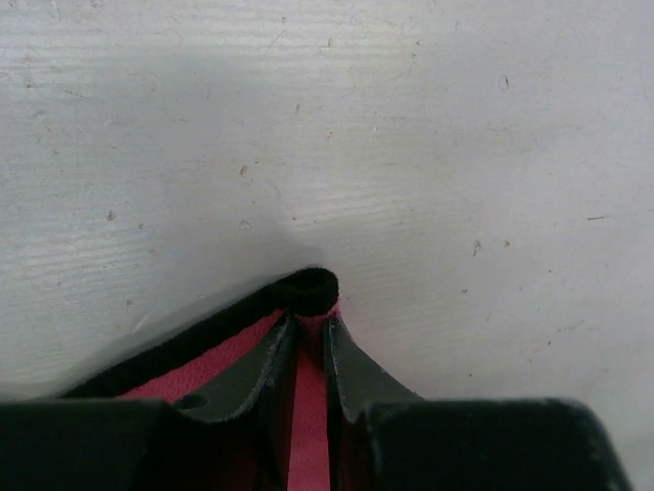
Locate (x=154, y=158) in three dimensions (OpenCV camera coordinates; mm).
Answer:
(-56, -28, 124)

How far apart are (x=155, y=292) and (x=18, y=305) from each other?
0.042 m

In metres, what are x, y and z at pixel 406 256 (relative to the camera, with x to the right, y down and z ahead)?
(0.029, 0.003, 0.161)

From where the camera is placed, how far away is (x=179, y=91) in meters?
0.119

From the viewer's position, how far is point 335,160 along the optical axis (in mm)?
139

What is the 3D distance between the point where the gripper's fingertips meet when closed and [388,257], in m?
0.038

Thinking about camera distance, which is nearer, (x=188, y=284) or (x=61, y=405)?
(x=61, y=405)

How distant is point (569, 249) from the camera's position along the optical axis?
18.4 centimetres

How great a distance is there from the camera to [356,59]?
0.425ft

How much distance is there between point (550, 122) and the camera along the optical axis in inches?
6.19

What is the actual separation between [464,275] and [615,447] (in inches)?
7.27

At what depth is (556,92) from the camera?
6.03 inches

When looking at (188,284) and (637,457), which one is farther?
(637,457)

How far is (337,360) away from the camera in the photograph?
0.094 m

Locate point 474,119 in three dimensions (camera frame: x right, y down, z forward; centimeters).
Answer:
(5.3, -4.8, 14.8)

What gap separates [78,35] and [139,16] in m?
0.017

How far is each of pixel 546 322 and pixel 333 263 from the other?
11.8 cm

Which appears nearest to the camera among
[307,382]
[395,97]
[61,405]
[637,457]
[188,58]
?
[61,405]

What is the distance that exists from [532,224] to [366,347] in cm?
9.0

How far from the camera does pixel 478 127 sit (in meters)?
0.150

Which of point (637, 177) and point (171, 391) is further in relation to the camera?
point (637, 177)

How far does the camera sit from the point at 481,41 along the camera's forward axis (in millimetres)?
139

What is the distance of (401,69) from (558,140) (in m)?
0.076

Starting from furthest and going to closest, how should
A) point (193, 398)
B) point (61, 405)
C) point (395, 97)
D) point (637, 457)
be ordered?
1. point (637, 457)
2. point (395, 97)
3. point (193, 398)
4. point (61, 405)

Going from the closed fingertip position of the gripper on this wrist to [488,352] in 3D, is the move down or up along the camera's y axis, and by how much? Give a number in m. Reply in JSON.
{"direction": "down", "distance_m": 0.026}

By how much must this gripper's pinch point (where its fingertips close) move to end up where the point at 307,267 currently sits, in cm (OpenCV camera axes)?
(-0.2, -1.7, 0.3)

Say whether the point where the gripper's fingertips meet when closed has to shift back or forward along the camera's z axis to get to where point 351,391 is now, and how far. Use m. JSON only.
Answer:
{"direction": "back", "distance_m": 0.072}
